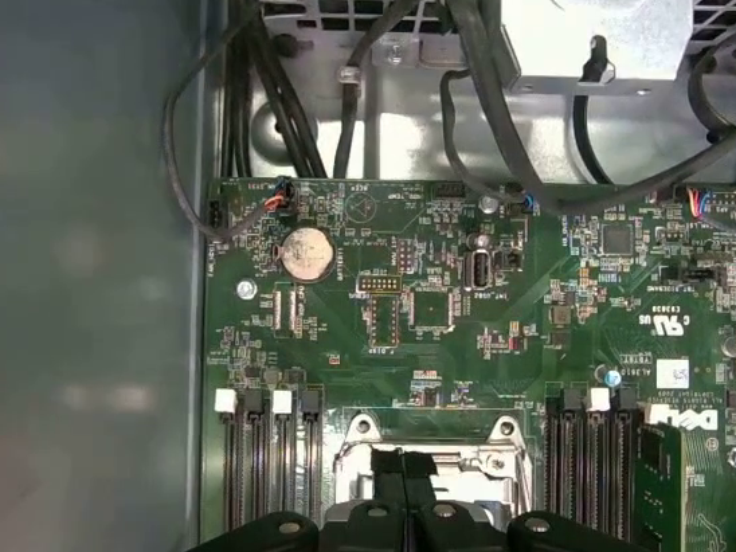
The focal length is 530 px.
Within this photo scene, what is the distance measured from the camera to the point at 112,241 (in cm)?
14.0

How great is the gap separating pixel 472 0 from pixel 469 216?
8.7cm

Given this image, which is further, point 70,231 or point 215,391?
point 215,391

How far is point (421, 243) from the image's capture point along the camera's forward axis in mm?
213

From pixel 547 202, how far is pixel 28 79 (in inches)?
6.13

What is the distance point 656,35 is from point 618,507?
0.17 meters

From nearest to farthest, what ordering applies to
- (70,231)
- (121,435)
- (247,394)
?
(70,231)
(121,435)
(247,394)

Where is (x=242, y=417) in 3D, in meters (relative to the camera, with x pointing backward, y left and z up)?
(-0.206, 0.048, -0.055)

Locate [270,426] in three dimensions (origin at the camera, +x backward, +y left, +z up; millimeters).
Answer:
(-206, 38, -58)

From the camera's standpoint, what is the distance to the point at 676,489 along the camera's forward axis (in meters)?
0.18

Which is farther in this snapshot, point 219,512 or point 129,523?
point 219,512

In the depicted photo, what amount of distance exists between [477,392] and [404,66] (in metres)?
0.14

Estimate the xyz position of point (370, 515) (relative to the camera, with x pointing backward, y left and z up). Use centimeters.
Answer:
(-10.8, 0.0, -4.9)

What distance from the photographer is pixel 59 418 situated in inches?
4.61

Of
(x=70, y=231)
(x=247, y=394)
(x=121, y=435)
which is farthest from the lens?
(x=247, y=394)

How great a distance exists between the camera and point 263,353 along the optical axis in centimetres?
21.1

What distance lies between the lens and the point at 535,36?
5.16 inches

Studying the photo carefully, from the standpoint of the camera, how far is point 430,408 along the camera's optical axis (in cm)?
21.1

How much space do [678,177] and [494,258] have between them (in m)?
0.08

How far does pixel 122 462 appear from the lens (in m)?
0.15

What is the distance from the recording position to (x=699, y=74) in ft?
0.67

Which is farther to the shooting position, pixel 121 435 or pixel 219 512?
pixel 219 512

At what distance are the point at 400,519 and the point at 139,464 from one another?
0.09 meters
